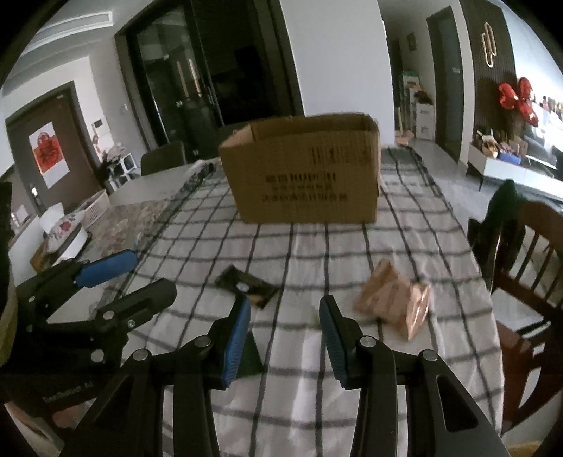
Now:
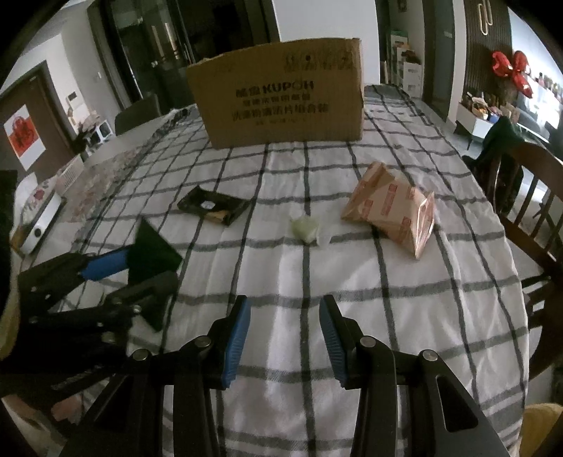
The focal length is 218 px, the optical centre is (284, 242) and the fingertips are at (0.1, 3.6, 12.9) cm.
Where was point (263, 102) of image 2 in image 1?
[290, 189]
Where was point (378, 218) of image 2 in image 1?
[381, 311]
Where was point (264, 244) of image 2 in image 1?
[291, 327]
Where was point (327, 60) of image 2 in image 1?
[348, 154]
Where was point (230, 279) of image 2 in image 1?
[264, 355]
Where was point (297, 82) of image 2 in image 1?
[320, 173]
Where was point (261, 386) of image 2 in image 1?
[286, 432]
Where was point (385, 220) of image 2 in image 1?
[387, 313]
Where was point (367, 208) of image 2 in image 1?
[373, 303]
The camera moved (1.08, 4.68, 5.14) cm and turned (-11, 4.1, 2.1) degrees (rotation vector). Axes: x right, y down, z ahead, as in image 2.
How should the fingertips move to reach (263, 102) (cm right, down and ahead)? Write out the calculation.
Same point in image 1: (290, 189)
Lens distortion: too large to triangulate
Estimated depth ≈ 24.2 cm
Right of the camera ≈ -2.8 cm
Down from the camera ≈ -18.3 cm
From the fingertips = (right, down, depth) - fingertips = (-2.8, -18.3, 24.2) - (0.1, 3.6, 12.9) = (-2.9, -21.9, 11.3) cm
Would the fingertips close on that exact spot? no
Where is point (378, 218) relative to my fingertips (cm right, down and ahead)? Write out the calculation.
Same point in image 1: (381, 311)
Lens distortion: too large to triangulate
Estimated depth ≈ 16.1 cm
Right of the camera ≈ 7.4 cm
Down from the camera ≈ -1.9 cm
From the fingertips = (right, down, depth) - fingertips = (7.4, -1.9, 16.1) - (0.1, 3.6, 12.9) = (7.3, -5.5, 3.2) cm
Would the fingertips close on that exact spot? no
